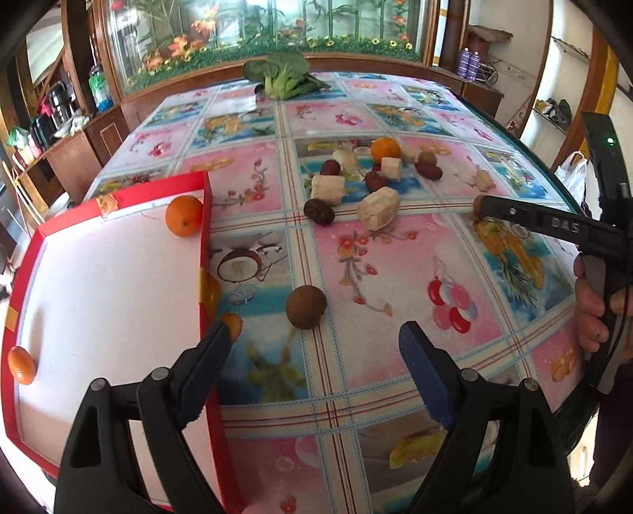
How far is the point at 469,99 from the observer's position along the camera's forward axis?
104.1cm

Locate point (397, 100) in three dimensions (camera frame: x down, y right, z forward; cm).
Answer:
(-33.6, 17.6, 40.9)

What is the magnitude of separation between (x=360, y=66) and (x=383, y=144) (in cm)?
122.0

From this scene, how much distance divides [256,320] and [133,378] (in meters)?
0.098

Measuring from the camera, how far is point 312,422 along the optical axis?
4.47 inches

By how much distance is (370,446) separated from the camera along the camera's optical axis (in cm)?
10.3

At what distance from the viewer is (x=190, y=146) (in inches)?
11.26

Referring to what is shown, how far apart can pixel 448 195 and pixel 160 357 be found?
0.294 m

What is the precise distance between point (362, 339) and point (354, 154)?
0.689 ft

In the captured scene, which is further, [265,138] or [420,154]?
[265,138]

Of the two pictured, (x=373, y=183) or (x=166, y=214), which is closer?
(x=166, y=214)

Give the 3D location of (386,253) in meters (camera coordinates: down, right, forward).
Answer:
(-0.006, 0.055, 0.181)

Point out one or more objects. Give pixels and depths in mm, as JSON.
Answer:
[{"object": "brown fruit", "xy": [478, 205], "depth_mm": 201}]

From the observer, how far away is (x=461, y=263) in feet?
0.576

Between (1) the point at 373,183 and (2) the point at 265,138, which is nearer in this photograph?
(1) the point at 373,183

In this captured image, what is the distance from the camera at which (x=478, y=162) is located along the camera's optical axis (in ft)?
0.911

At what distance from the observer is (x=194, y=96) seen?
17.55 inches

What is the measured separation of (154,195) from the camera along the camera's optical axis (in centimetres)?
19.9
